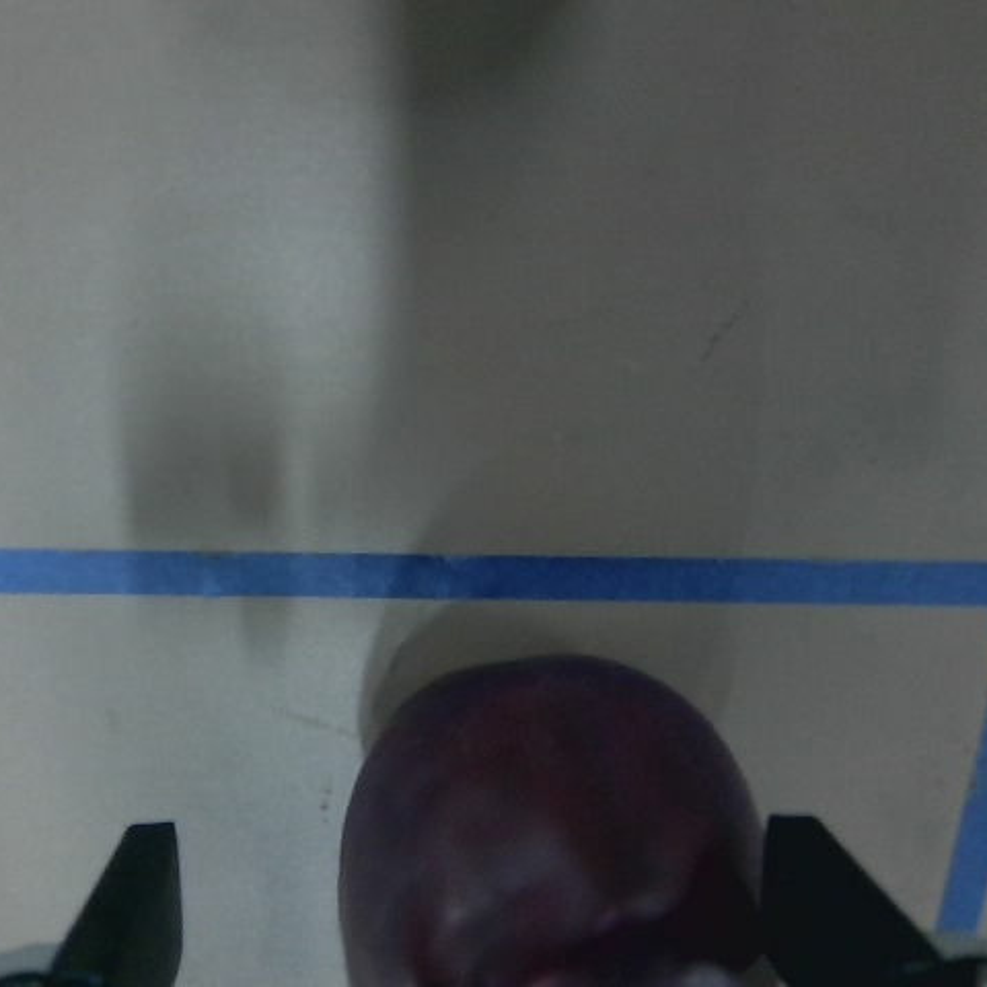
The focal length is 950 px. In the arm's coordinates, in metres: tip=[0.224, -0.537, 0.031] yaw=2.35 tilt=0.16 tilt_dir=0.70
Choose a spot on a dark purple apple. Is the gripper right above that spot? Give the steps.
Dark purple apple: at (552, 831)
Where the gripper would land: (464, 839)
Offset right in the picture: about 0.013 m
Offset up in the picture: about 0.008 m
Picture right, in the arm's axes = (cos(yaw), sin(yaw)) = (cos(2.35), sin(2.35)) = (-0.703, 0.711)
Picture up, in the arm's axes = (-sin(yaw), cos(yaw)) = (-0.711, -0.703)
Move = offset right * picture right + offset up * picture up = 0.013 * (-0.703, 0.711) + 0.008 * (-0.711, -0.703) = (-0.015, 0.004) m
Goal = tip + move = (0.224, -0.537) + (-0.015, 0.004) = (0.209, -0.533) m
Distance to move = sqrt((-0.015)^2 + 0.004^2) = 0.016 m
Lined up (within 0.02 m)? 0.016 < 0.02, so yes
